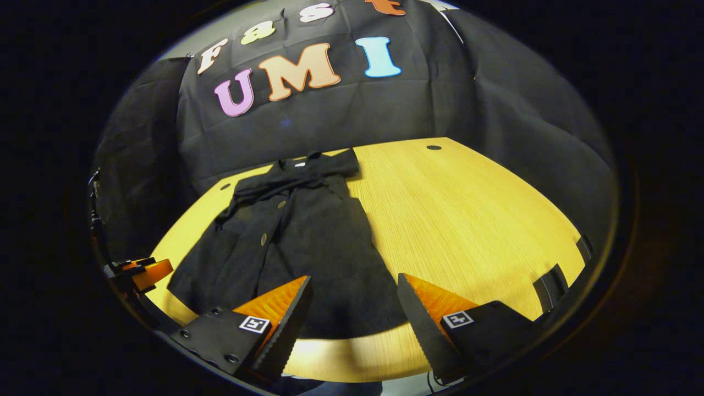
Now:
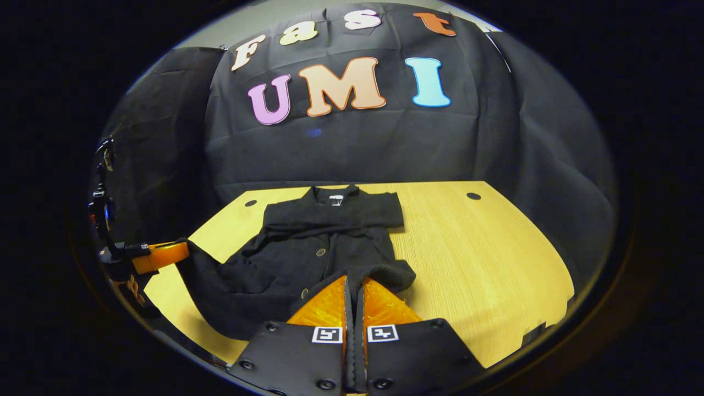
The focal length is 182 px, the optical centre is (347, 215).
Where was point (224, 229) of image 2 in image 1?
[201, 213]
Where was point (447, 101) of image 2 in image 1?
[398, 70]
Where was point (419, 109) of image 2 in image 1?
[372, 80]
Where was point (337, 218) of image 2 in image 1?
[297, 173]
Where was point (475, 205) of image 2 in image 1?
[435, 154]
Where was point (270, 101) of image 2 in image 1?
[235, 94]
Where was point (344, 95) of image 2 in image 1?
[301, 78]
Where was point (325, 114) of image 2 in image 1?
[285, 97]
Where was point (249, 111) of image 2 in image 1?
[217, 107]
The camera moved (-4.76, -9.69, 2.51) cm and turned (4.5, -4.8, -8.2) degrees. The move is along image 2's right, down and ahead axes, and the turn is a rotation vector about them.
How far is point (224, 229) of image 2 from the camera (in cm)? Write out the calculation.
In image 1: (201, 213)
Lens distortion: too large to triangulate
Depth by eye ≈ 47.6 cm
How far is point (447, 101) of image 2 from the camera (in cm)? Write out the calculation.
In image 1: (398, 70)
Lens distortion: too large to triangulate
Depth by eye ≈ 52.1 cm
